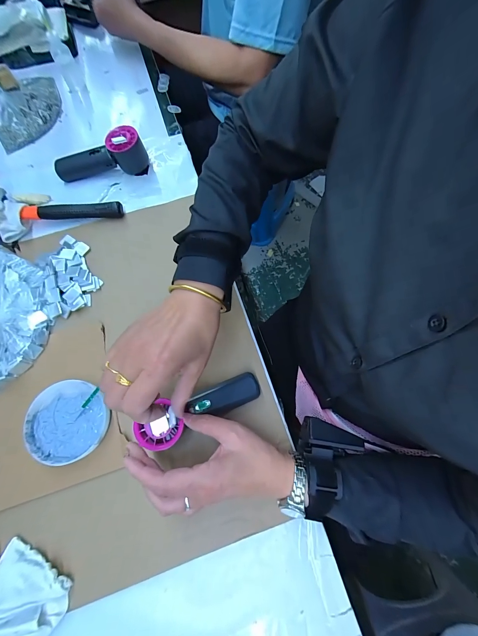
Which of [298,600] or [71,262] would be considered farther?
[71,262]

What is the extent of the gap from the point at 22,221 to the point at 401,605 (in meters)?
1.07

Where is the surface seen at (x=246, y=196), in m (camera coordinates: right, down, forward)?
(0.009, -0.134, 0.295)

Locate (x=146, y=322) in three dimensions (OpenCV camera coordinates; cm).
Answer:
(-9.2, 0.5, 26.7)

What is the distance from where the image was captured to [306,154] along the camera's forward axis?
0.873 feet

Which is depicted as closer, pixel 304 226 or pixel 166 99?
pixel 166 99

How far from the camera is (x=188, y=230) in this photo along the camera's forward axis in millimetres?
287

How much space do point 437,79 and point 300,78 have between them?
0.11m

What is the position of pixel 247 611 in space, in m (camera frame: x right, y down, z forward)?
(0.009, 0.334, 0.304)

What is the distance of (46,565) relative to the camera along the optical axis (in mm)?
303

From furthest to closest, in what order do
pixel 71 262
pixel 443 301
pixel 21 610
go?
pixel 71 262, pixel 21 610, pixel 443 301

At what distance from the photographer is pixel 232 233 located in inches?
11.22

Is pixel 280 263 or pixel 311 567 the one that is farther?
pixel 280 263

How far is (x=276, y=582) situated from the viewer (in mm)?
314

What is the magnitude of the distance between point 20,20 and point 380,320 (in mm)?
910

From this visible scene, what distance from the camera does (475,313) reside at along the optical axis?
147mm

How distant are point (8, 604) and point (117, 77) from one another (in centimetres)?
88.2

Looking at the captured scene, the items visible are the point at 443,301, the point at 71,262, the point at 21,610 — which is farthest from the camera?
the point at 71,262

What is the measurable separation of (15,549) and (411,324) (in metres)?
0.48

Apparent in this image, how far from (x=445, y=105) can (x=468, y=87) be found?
11 millimetres

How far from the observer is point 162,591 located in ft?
1.01

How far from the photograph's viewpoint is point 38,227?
0.45 m

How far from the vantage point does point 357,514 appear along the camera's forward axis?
27.1cm
